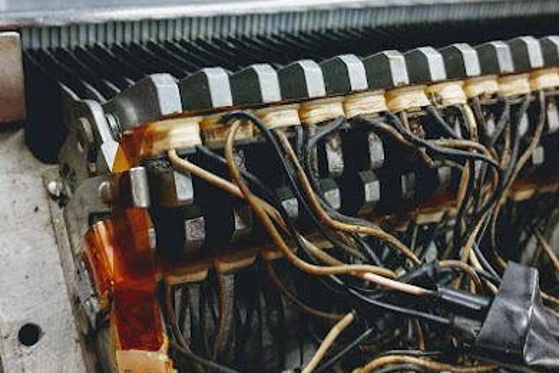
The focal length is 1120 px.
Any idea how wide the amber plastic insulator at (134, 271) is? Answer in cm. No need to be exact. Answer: 1
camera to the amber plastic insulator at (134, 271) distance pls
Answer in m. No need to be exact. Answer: 0.26
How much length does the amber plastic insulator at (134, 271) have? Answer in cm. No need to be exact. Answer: 5
